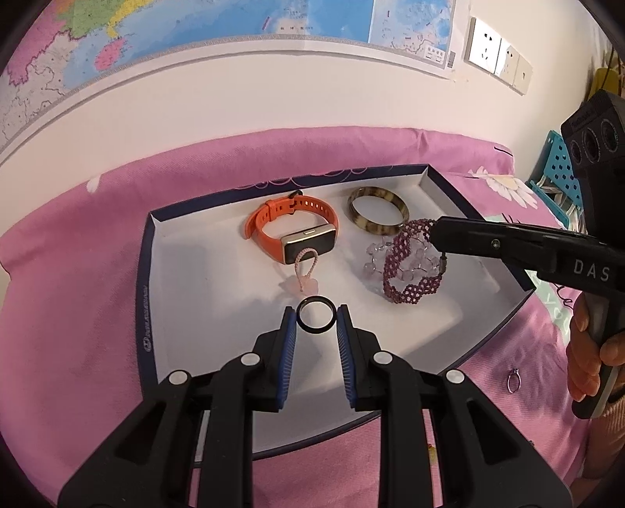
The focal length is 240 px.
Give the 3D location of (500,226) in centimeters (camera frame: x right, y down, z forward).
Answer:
(9.6, -1.3, 9.7)

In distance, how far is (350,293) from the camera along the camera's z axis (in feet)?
0.55

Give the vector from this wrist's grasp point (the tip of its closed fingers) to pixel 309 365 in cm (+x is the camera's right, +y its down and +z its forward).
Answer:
(-0.3, 3.4, 0.4)

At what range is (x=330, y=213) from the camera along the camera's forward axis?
19.6 centimetres

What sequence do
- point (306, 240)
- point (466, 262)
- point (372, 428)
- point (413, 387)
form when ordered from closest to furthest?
point (413, 387) → point (372, 428) → point (306, 240) → point (466, 262)

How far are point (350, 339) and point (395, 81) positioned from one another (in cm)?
30.8

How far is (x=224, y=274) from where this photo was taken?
167 mm

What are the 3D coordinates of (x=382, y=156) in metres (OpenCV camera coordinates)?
(0.090, -0.127, 0.292)

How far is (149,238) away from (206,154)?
11.3 centimetres

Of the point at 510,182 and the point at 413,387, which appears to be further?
the point at 510,182

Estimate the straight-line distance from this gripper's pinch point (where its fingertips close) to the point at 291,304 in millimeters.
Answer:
32

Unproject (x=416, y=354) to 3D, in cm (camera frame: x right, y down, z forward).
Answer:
(6.9, 6.9, 14.1)

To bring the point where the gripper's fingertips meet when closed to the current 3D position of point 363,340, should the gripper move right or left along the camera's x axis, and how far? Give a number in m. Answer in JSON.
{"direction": "right", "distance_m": 0.019}

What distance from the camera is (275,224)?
20.2cm

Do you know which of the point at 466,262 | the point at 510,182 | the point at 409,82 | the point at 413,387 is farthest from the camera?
the point at 510,182

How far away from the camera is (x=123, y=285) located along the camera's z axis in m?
0.15

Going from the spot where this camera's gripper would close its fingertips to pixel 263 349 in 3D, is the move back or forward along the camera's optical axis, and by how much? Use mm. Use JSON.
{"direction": "back", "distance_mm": 42}

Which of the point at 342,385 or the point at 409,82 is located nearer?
the point at 342,385

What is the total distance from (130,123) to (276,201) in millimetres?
187

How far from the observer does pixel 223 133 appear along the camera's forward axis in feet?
0.74

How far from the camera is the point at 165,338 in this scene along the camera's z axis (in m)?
0.13

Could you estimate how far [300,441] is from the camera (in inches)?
3.33

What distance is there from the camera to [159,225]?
173mm

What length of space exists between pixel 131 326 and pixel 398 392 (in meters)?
0.18

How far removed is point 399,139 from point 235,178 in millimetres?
220

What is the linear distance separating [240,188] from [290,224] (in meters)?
0.05

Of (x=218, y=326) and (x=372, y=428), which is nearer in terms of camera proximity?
(x=372, y=428)
